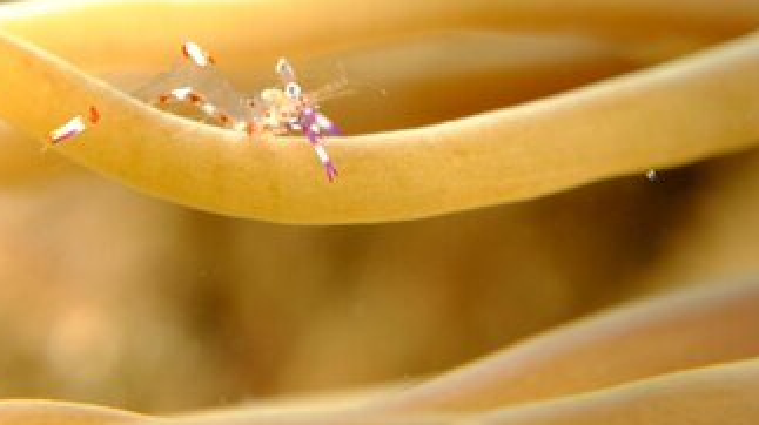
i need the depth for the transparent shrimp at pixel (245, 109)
The transparent shrimp at pixel (245, 109) appears at a camera distance of 6.9 inches.
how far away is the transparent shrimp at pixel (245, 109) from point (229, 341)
The distance from point (229, 341) to the transparent shrimp at pixel (245, 109) is 2.3 inches.
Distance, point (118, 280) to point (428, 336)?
The direct distance between point (118, 280) and point (428, 336) works out to 1.3 inches.
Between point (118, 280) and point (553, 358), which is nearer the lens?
Depth-wise, of point (553, 358) and point (118, 280), the nearer is point (553, 358).
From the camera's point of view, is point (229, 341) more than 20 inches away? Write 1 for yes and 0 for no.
0
